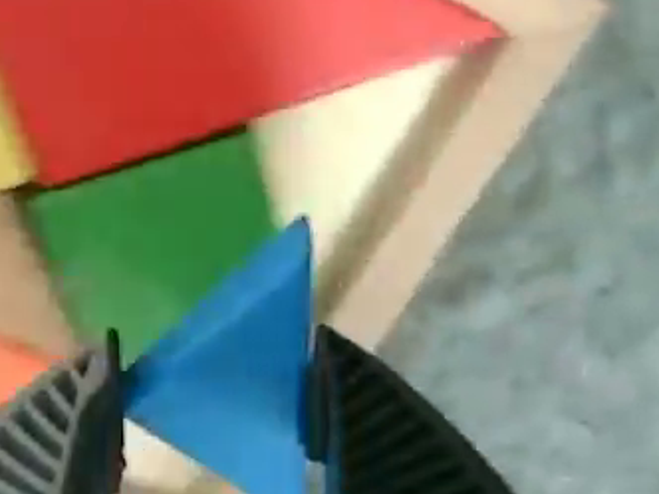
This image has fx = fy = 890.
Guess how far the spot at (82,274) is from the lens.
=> 5.4 in
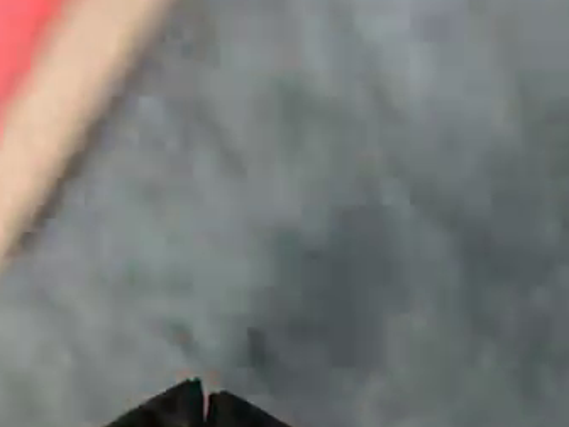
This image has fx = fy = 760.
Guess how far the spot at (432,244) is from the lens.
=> 4.8 in
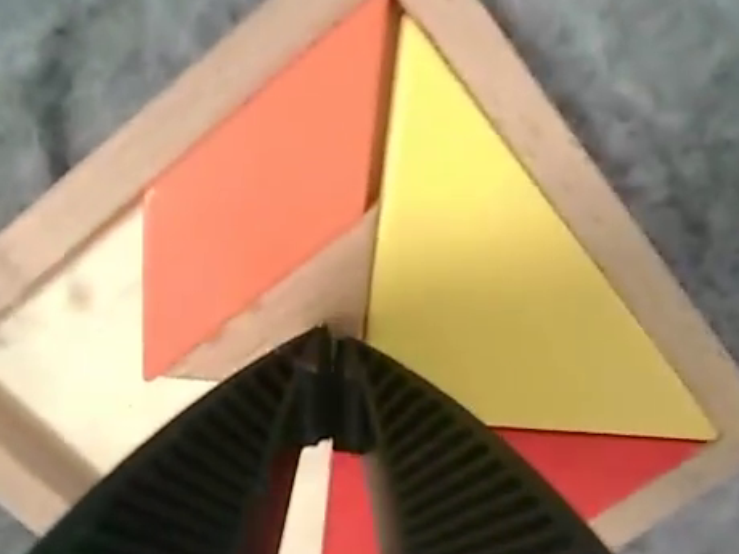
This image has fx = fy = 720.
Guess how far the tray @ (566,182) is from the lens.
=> 4.6 in
